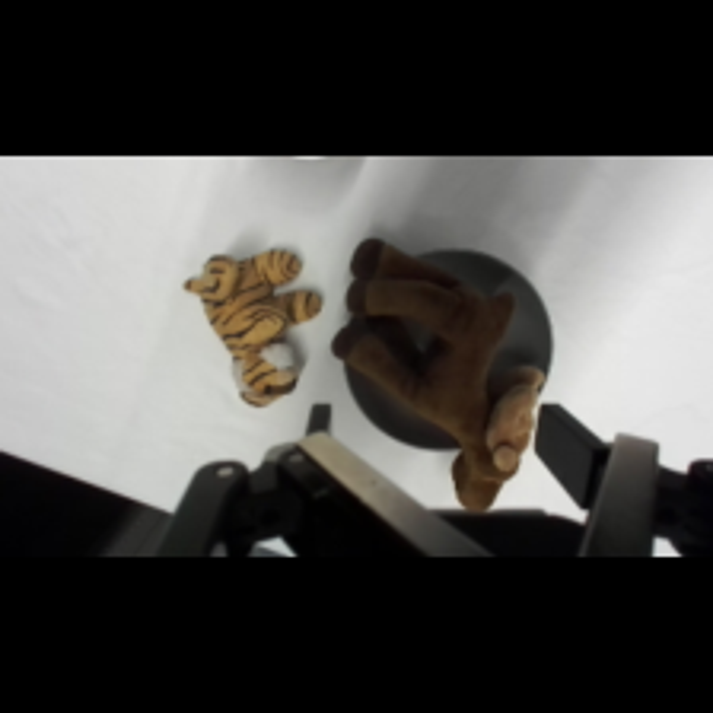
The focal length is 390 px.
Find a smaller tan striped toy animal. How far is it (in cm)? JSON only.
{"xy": [240, 303], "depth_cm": 31.6}
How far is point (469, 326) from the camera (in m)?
0.229
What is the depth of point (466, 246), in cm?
35.9
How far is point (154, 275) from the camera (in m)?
0.362
